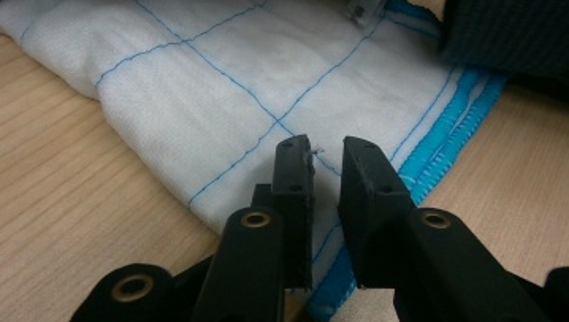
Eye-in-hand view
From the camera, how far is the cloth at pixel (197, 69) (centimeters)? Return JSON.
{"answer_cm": 14.9}
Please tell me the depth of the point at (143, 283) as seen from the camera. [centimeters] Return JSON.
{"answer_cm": 6.1}
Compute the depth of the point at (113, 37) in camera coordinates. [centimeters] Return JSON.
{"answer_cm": 14.4}
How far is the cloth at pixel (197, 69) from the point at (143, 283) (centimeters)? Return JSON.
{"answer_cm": 10.7}
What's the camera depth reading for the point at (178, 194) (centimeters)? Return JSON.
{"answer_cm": 12.4}
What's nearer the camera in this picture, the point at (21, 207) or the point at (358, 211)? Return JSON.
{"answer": "point at (358, 211)"}
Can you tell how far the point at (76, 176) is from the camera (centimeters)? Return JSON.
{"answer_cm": 13.3}
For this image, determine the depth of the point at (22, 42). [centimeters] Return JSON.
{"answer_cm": 13.8}
